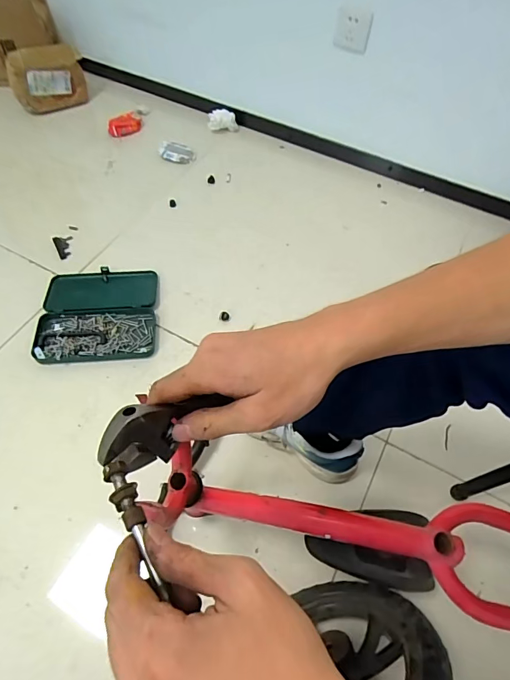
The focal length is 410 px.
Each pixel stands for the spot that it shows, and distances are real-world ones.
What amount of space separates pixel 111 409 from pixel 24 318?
0.980 feet

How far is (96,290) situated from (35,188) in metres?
0.413

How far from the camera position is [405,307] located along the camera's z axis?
0.277 meters

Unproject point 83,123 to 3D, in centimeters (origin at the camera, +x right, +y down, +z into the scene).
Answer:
(-49.8, -62.8, 119.4)

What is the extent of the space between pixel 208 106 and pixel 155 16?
0.281m

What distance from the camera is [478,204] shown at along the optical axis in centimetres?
114.1

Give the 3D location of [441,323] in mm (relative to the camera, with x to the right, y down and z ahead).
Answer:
(126, -11, 278)

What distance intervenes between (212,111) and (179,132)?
0.389ft

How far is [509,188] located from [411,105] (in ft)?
1.095

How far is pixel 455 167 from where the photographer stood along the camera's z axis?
41.56 inches

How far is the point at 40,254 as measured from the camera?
1.002m

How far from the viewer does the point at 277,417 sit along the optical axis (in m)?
0.256

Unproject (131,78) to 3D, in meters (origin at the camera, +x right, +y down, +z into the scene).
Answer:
(-0.396, -0.836, 1.320)

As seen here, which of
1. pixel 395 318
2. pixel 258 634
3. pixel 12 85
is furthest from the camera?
pixel 12 85

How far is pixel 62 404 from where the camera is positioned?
31.88 inches

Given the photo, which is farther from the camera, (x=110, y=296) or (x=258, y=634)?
(x=110, y=296)

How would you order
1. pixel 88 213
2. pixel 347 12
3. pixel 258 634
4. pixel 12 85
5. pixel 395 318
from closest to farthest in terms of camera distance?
pixel 258 634
pixel 395 318
pixel 347 12
pixel 88 213
pixel 12 85

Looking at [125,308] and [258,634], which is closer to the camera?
[258,634]

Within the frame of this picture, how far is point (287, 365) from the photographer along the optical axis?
0.845 ft

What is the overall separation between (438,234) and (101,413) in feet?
3.226

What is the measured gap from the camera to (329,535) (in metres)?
0.510

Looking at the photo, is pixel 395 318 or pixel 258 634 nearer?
pixel 258 634

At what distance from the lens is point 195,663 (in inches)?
6.53
